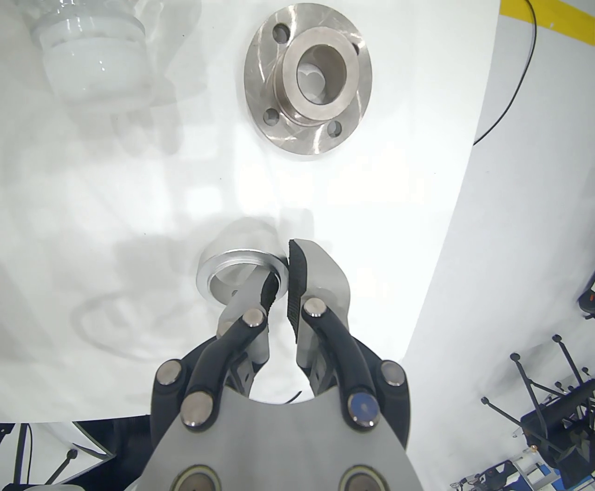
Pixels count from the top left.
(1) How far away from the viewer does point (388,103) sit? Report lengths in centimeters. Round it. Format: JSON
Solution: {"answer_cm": 11}
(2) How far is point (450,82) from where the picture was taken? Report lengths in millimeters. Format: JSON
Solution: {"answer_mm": 110}
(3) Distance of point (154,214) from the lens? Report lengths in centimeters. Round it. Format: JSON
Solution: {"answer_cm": 12}
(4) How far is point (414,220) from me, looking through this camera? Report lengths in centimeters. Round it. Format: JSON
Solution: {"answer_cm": 14}
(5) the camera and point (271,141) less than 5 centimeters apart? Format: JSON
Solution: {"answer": false}
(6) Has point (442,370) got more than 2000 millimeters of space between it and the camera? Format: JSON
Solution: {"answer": false}
